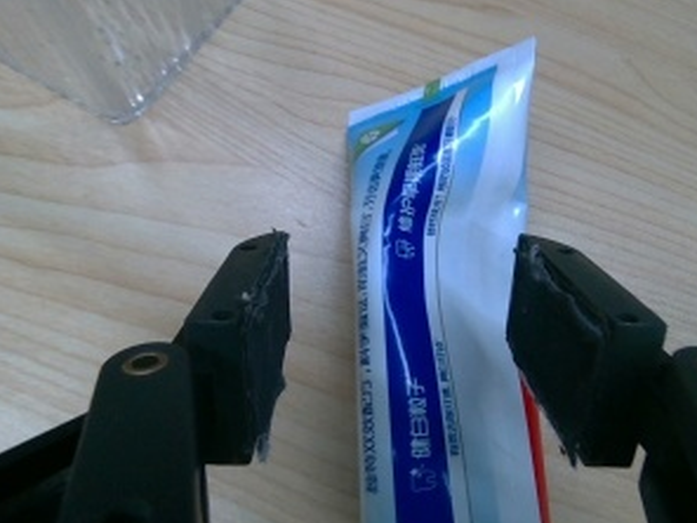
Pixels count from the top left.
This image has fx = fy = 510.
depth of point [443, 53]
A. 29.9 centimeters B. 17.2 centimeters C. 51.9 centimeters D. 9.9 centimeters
B
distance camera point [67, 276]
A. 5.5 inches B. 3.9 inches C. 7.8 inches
A
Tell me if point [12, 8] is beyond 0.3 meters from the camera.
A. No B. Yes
A
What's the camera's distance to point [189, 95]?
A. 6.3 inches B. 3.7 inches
A
